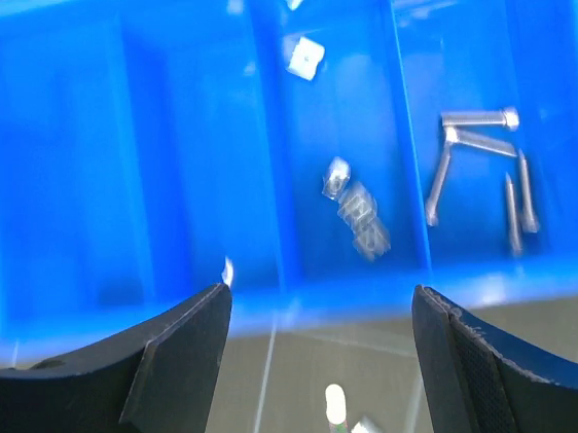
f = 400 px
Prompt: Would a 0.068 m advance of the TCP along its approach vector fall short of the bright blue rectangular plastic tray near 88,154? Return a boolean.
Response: True

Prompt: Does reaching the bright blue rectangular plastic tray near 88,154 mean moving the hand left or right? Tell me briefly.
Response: Left, I think.

